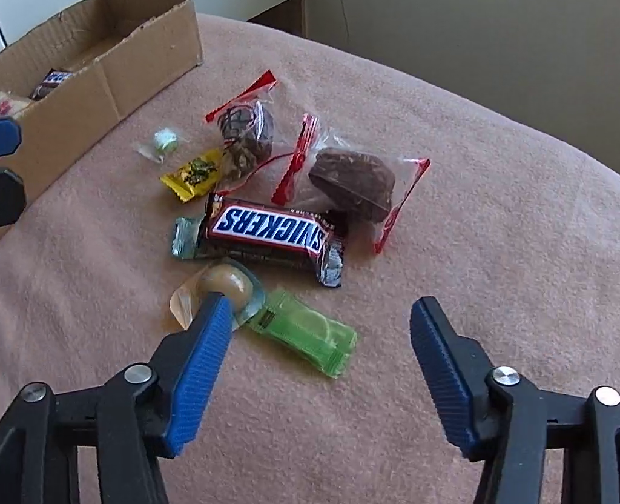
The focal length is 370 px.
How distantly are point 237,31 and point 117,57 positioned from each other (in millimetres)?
148

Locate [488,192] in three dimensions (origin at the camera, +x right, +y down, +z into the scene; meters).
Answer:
(0.113, -0.035, 0.216)

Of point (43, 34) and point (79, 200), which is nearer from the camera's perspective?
point (79, 200)

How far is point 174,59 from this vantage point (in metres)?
0.261

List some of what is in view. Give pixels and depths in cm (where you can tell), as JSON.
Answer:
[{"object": "jelly cup", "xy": [227, 283]}, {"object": "yellow candy", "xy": [192, 174], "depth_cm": 21.4}, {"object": "cardboard box", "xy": [122, 79], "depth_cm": 22.7}, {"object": "green packet", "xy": [309, 331], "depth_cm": 16.8}]

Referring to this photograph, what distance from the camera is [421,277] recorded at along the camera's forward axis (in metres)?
0.189

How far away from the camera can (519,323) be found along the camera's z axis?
171 mm

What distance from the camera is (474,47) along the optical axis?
561 millimetres

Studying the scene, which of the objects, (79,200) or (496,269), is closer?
(496,269)

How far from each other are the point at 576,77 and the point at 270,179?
2.008 ft

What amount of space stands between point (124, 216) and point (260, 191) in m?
0.087

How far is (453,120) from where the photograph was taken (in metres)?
0.249

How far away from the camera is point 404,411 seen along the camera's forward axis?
155 mm

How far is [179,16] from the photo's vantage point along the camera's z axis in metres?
0.238

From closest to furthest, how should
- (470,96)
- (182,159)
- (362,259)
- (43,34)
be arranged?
1. (362,259)
2. (182,159)
3. (43,34)
4. (470,96)

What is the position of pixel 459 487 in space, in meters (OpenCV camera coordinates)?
(0.064, 0.106, 0.132)

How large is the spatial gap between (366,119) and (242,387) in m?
0.193

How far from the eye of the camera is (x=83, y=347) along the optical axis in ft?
0.541
